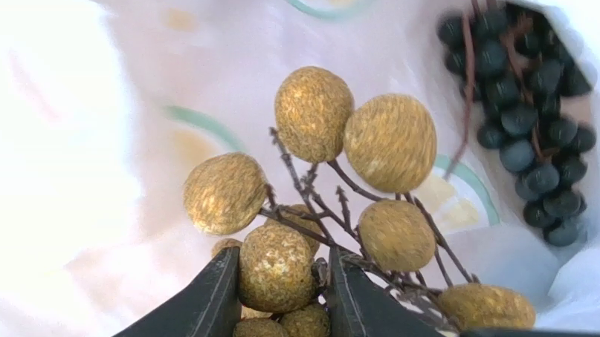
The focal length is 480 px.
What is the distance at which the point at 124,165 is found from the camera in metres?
0.285

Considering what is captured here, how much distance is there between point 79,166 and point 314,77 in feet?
0.647

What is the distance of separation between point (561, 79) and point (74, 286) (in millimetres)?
307

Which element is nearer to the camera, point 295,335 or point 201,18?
point 295,335

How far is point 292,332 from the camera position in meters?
0.123

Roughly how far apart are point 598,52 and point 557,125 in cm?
4.1

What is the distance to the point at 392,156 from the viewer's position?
12.8cm

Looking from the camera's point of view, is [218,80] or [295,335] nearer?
[295,335]

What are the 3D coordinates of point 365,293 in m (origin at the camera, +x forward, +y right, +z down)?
(0.103, 0.014, 0.027)

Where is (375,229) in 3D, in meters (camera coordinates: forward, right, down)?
(0.140, 0.022, 0.018)

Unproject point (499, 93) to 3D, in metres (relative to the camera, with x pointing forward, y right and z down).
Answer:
(0.271, 0.109, -0.041)

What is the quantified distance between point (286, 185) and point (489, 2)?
15.6 centimetres

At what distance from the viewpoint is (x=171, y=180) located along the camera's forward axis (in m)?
0.288

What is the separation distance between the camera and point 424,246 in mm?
141

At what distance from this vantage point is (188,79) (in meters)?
0.287

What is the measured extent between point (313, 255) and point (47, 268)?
0.714ft

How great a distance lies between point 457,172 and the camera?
0.980 feet

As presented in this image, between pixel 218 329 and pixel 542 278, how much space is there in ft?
0.905

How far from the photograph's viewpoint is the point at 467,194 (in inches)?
11.81

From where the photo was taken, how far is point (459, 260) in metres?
0.304

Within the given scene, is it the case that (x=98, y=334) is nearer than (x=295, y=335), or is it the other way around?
(x=295, y=335)
